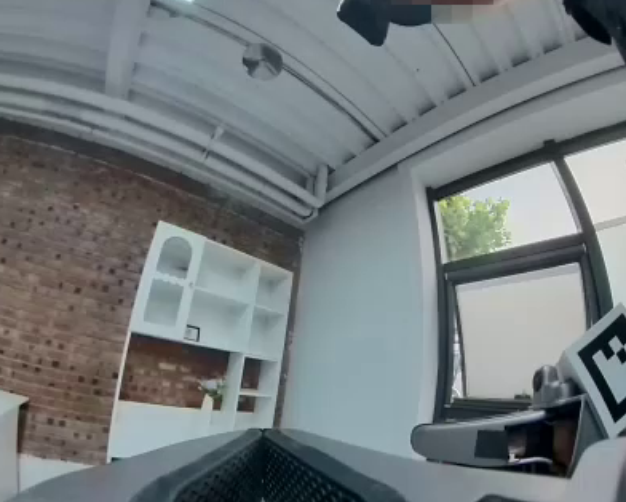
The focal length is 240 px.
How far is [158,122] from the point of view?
4.272 ft

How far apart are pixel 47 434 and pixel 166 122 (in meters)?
2.062

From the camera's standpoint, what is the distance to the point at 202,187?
73.14 inches

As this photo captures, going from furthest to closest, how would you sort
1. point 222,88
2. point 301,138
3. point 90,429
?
point 301,138, point 222,88, point 90,429

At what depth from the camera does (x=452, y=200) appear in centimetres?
180.5

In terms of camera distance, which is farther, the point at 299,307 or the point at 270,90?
the point at 299,307

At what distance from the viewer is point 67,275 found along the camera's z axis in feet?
3.235

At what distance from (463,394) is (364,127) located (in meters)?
1.987

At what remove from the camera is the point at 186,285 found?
1.215 metres

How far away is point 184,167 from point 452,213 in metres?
1.994

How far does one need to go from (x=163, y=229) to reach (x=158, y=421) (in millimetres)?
1140

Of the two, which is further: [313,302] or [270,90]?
[313,302]

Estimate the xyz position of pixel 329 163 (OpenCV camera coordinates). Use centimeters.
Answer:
(16.1, -77.7, 220.5)

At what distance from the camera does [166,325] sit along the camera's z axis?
1112mm

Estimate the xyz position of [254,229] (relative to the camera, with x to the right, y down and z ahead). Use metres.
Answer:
(-0.500, -0.199, 2.092)

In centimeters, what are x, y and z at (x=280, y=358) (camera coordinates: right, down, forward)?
(-20.6, 72.8, 151.2)

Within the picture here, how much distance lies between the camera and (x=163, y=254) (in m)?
1.250

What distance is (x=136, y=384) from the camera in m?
1.052

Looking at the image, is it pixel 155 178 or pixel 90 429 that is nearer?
pixel 90 429

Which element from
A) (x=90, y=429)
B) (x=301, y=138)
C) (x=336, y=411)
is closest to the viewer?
(x=90, y=429)

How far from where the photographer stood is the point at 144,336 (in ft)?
3.913

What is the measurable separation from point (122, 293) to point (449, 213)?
7.652 feet

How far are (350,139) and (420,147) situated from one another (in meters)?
0.542
